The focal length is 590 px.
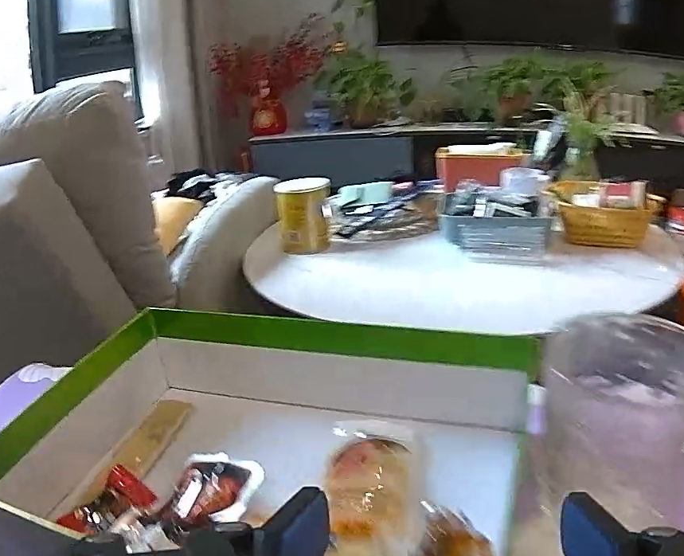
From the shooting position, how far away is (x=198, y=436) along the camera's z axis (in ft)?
1.231

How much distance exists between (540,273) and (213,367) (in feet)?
1.826

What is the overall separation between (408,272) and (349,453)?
56.3 cm

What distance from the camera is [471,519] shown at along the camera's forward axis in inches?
11.19

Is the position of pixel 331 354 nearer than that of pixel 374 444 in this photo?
No

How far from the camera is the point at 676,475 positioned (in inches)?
8.23

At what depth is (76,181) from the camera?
631 millimetres

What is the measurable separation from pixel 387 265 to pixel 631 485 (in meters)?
0.687

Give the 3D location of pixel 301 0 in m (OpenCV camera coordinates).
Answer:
(-0.209, -1.172, 2.304)

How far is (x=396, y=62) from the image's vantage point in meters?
2.347

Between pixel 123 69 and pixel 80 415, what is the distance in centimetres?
214.4

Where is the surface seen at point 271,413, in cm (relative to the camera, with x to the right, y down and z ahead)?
(-4.9, 8.9, 39.1)

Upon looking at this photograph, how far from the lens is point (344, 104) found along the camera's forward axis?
234.0 centimetres

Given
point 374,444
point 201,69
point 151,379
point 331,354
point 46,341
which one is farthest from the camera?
point 201,69

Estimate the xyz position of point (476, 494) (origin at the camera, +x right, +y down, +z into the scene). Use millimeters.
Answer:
(72, 117, 300)

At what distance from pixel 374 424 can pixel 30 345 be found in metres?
0.560

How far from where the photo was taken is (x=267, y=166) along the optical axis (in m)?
2.414

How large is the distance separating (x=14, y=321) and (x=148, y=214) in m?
0.221

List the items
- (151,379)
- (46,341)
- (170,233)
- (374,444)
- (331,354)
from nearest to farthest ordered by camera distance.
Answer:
(374,444) < (331,354) < (151,379) < (46,341) < (170,233)

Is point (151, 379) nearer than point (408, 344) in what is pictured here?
No

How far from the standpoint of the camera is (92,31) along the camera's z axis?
1924 millimetres

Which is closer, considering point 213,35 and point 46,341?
point 46,341

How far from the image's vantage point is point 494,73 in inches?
87.01
